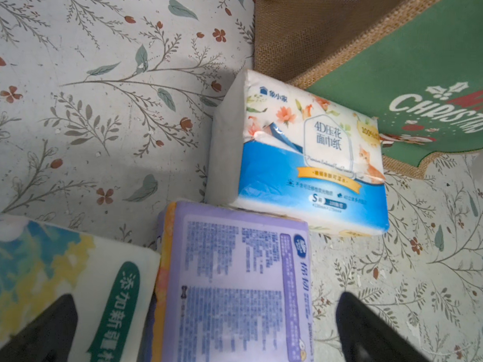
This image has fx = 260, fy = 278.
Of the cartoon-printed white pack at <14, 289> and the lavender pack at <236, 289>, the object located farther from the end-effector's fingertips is the cartoon-printed white pack.
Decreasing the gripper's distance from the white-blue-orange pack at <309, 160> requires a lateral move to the right.
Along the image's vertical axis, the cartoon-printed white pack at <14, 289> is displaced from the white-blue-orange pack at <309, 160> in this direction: down.
